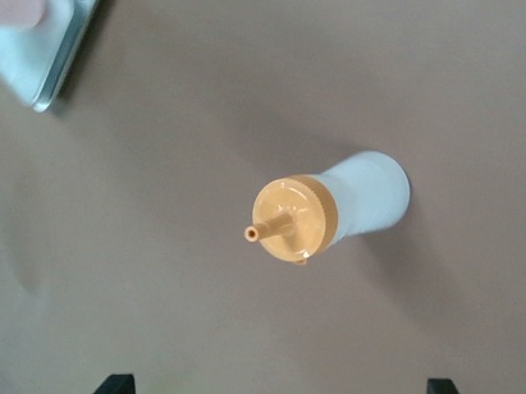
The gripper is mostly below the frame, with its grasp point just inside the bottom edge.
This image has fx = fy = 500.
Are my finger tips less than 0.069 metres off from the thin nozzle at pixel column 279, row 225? no
